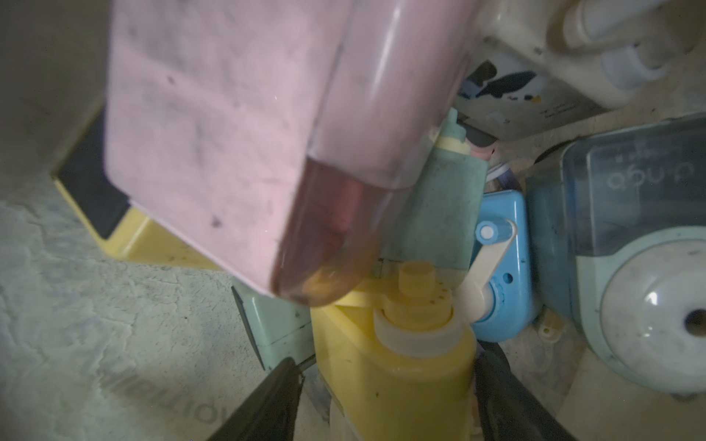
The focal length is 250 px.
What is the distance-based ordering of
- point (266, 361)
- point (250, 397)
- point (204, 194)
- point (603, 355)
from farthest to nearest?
point (266, 361)
point (603, 355)
point (250, 397)
point (204, 194)

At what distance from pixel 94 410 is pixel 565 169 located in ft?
0.874

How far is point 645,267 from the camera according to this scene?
0.286 feet

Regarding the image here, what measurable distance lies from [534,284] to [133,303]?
231 mm

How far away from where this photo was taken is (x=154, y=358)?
0.494 feet

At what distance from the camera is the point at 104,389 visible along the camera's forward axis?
142 millimetres

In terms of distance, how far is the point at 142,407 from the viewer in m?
0.147

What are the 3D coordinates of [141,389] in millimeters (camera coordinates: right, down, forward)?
(-131, 92, 148)

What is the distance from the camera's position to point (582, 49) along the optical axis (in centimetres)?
7.8

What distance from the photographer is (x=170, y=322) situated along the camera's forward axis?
0.154 metres

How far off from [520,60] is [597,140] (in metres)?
0.041

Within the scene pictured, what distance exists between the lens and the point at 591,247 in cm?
9.5

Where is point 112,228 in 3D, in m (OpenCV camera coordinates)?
(-0.069, 0.001, 0.068)

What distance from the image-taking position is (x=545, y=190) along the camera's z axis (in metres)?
0.115

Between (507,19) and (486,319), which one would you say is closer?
(507,19)

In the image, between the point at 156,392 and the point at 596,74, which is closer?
the point at 596,74

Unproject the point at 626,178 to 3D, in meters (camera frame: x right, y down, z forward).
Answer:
(0.096, -0.016, 0.089)

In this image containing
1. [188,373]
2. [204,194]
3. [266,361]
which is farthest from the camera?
[188,373]

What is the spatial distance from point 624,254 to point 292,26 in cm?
12.6

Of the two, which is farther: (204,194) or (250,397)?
(250,397)

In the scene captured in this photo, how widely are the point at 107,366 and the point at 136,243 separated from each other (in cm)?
13.3

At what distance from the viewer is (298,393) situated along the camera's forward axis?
0.310ft

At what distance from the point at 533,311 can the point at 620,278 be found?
0.173ft
